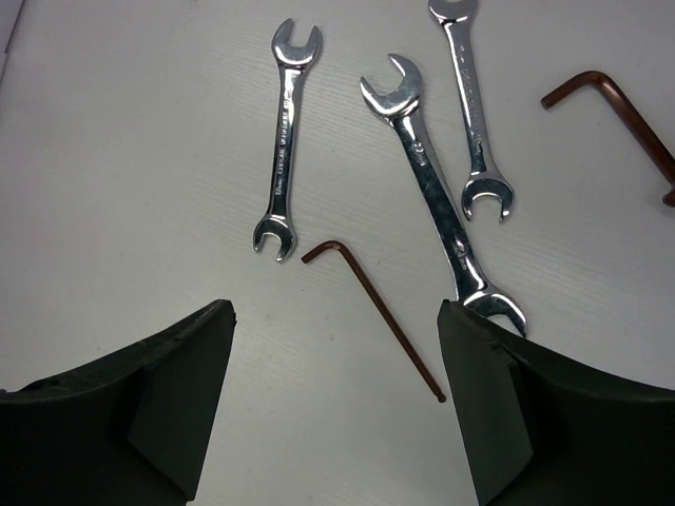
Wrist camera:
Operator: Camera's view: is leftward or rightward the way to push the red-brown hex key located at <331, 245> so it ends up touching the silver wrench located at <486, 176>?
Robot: Rightward
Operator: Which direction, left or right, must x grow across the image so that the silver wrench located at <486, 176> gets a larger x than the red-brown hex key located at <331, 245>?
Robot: Right
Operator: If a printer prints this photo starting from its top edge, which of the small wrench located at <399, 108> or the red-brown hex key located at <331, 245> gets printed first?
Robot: The small wrench
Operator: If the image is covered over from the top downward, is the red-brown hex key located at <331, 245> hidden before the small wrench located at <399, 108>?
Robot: No
